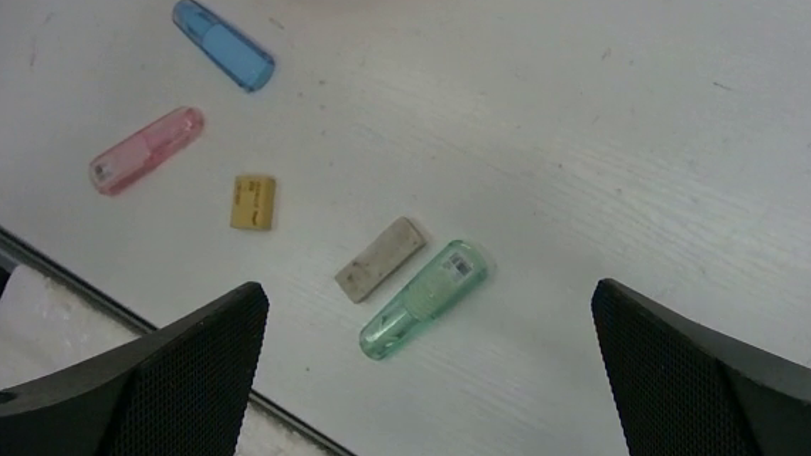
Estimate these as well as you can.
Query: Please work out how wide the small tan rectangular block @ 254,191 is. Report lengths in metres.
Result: 0.025 metres
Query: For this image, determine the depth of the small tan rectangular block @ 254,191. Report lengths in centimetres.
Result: 33.8 centimetres
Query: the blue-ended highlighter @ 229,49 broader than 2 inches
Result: no
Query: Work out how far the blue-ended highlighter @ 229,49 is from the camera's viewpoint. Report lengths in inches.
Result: 13.7 inches
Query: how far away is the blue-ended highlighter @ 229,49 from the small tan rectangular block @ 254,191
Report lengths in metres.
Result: 0.092 metres
